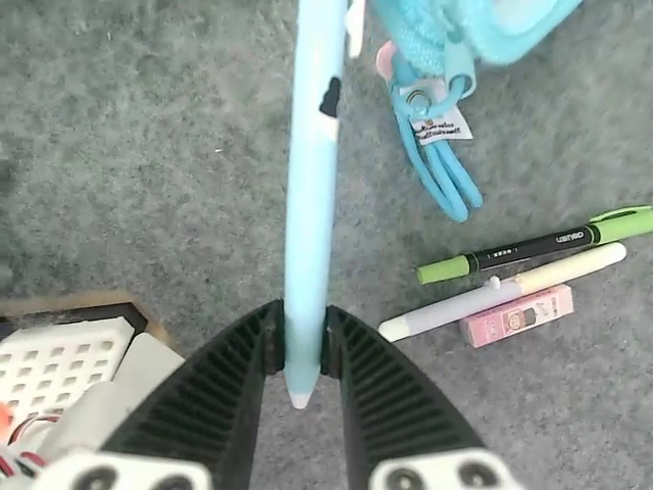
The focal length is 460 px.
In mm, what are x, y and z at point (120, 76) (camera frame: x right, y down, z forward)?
(-91, -71, 195)

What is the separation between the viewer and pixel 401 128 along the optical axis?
0.218m

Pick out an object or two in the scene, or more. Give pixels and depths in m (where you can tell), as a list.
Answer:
- light-blue pen [314,153]: 0.106 m
- zip pull cord [439,164]

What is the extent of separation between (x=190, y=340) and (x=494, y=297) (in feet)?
0.525

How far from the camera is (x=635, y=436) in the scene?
0.309 meters

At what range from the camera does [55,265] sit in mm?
212

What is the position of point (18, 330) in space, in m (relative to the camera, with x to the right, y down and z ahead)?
(-0.148, 0.039, 0.214)

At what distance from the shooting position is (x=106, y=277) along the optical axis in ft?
0.715

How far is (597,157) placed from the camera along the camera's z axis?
9.70 inches

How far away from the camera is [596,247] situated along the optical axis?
0.257 metres

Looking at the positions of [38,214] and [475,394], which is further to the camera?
[475,394]

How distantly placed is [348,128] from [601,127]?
0.136 meters

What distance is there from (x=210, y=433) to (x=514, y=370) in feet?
0.764

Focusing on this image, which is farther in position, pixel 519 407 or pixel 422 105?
pixel 519 407

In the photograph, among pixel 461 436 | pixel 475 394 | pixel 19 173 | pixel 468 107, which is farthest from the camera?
pixel 475 394

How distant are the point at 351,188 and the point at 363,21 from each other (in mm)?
75

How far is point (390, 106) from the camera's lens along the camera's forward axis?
0.219 meters

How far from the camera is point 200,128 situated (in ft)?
0.677
